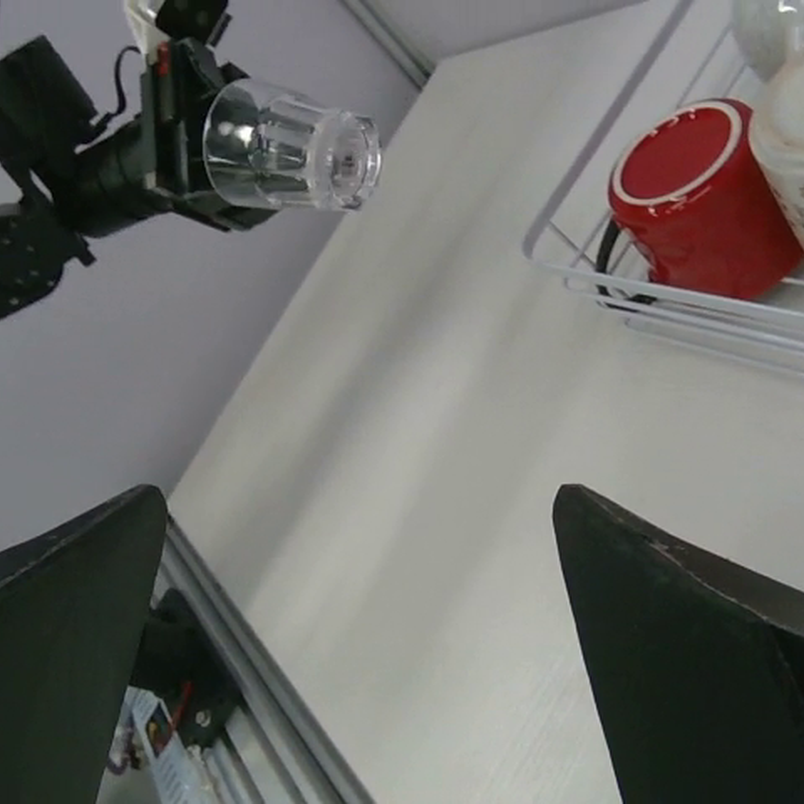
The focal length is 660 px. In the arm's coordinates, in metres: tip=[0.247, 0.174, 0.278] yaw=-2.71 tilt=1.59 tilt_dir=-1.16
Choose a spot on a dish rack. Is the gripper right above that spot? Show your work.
Dish rack: pixel (789, 330)
Spot straight below the gripper: (750, 737)
Error right in the picture ~ 0.098 m
Error up in the picture ~ 0.197 m
Picture right, in the arm's axes = (cos(yaw), sin(yaw)) = (cos(-2.71), sin(-2.71)) = (-0.908, -0.418)
Picture up, in the arm's axes = (-sin(yaw), cos(yaw)) = (0.418, -0.908)
Move = error right * picture right + error up * picture up = 0.098 * (-0.908, -0.418) + 0.197 * (0.418, -0.908) = (-0.007, -0.220) m
New position = tip + move = (0.247, 0.174) + (-0.007, -0.220) = (0.240, -0.046) m
Length of the move = sqrt((-0.007)**2 + (-0.220)**2) = 0.220 m
Lined up (within 0.02 m)? 0.220 >= 0.02, so no
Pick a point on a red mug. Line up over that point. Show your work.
Red mug: pixel (694, 201)
Spot straight below the gripper: (750, 737)
Error right in the picture ~ 0.089 m, after correcting for the viewing angle (in raw pixels, the point is left of the landing spot)
Error up in the picture ~ 0.218 m
Picture right, in the arm's axes = (cos(yaw), sin(yaw)) = (cos(-2.71), sin(-2.71)) = (-0.908, -0.418)
Picture up, in the arm's axes = (-sin(yaw), cos(yaw)) = (0.418, -0.908)
Move = error right * picture right + error up * picture up = 0.089 * (-0.908, -0.418) + 0.218 * (0.418, -0.908) = (0.010, -0.235) m
New position = tip + move = (0.247, 0.174) + (0.010, -0.235) = (0.257, -0.061) m
Length of the move = sqrt(0.010**2 + (-0.235)**2) = 0.235 m
Lined up already (within 0.02 m)? 0.235 >= 0.02, so no
